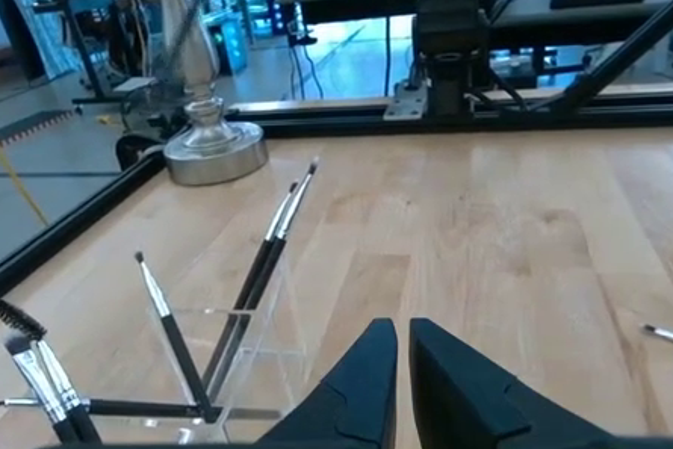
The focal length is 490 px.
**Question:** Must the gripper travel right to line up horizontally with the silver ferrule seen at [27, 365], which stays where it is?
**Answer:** no

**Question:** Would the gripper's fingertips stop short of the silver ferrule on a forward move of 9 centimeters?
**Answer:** no

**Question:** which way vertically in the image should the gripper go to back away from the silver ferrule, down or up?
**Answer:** up

